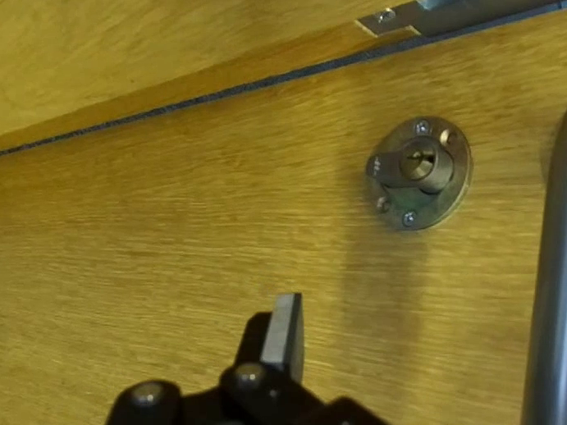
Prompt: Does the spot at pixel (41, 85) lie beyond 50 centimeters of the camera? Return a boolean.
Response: false

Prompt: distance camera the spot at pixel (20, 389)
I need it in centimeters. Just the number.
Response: 38.1

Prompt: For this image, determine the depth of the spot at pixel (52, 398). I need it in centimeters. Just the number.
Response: 35.2

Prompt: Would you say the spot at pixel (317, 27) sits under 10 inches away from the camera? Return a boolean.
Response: true

